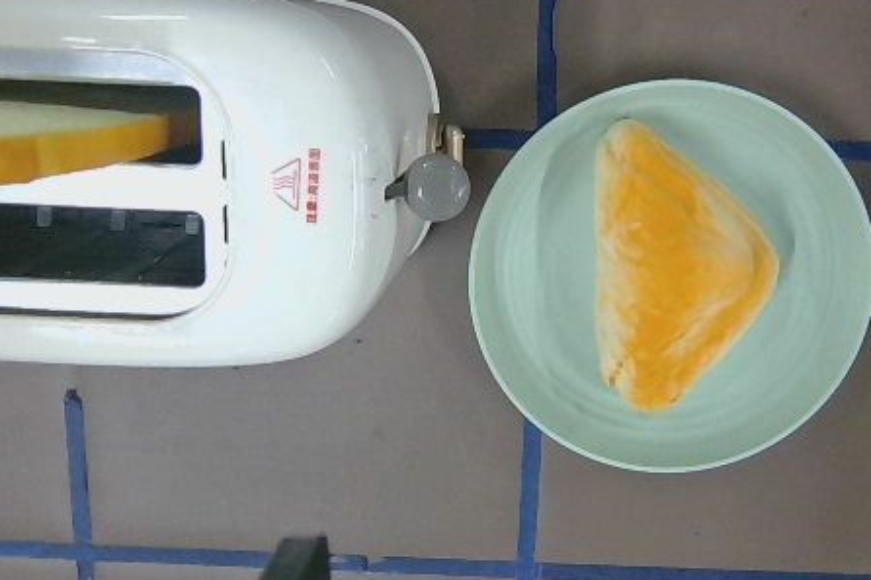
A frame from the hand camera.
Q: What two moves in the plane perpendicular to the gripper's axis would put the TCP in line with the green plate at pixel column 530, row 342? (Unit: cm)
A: It's 1.4 centimeters left and 3.7 centimeters down in the gripper's frame.
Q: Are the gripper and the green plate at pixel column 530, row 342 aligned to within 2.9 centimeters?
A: Nope.
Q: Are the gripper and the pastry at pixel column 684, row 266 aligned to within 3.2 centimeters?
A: Nope.
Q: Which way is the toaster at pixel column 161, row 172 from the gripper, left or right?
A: Left, as far as I can tell.
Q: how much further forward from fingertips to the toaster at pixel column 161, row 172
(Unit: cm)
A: The toaster at pixel column 161, row 172 is 14.7 centimeters ahead.
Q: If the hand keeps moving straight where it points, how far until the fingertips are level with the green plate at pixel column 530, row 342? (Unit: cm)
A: About 30.2 centimeters along the axis.
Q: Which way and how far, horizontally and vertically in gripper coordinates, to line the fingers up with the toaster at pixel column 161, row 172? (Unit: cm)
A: The sideways and vertical offset from the gripper's axis to the toaster at pixel column 161, row 172 is 13.5 centimeters left and 5.8 centimeters up.
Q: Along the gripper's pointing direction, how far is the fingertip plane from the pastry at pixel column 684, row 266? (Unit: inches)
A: 10.1 inches or so.
